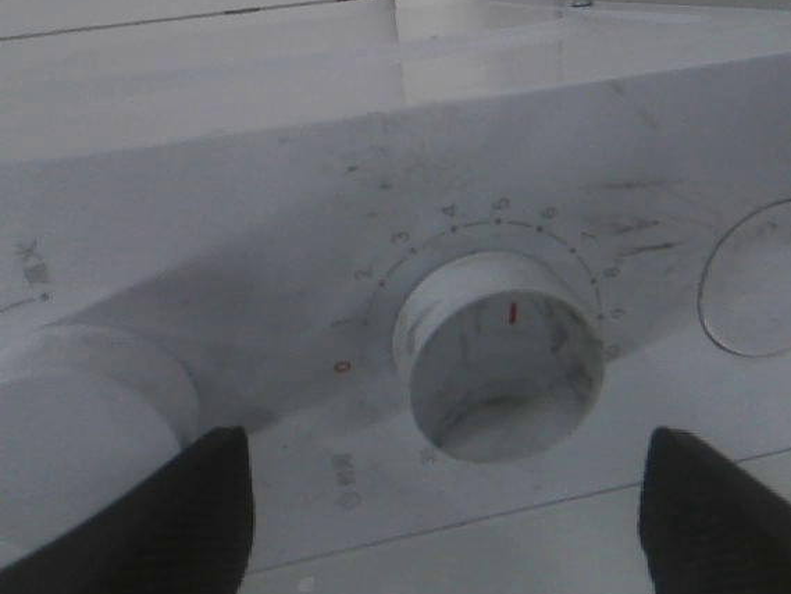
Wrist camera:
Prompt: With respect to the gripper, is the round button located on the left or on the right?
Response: right

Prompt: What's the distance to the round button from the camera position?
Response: ~146 millimetres

